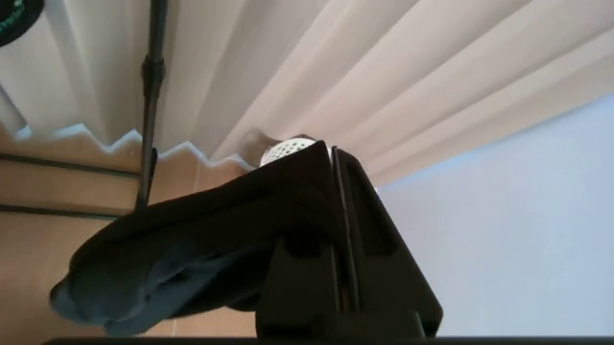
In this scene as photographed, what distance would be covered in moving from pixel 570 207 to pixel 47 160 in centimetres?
159.6

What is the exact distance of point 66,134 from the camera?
1.12 m

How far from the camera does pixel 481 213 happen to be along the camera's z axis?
1.02 meters

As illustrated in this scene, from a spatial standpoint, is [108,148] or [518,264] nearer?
[518,264]

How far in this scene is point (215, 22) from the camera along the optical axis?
661 millimetres

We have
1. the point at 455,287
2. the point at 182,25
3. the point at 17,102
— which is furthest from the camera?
the point at 455,287

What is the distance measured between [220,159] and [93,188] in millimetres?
463

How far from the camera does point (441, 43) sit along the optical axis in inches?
26.21

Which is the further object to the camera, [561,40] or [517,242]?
[517,242]

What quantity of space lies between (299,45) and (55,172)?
38.25 inches

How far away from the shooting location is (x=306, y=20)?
0.60m

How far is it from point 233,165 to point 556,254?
1148mm

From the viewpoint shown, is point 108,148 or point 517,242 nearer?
point 517,242

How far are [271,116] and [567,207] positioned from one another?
0.86 metres

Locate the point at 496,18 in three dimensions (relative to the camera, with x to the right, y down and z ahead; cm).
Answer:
(36.3, -29.0, 59.6)

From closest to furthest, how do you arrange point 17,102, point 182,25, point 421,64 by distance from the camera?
point 182,25, point 421,64, point 17,102

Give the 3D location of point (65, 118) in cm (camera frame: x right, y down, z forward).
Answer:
(-81.5, -17.6, 105.0)

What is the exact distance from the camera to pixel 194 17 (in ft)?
1.97

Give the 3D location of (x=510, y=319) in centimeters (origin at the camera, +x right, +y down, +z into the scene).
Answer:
(58.0, 42.4, 88.1)

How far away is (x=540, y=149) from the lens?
90.1cm

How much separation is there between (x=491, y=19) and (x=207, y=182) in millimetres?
1085

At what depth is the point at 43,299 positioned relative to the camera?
0.94 m

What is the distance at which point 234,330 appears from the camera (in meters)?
1.16
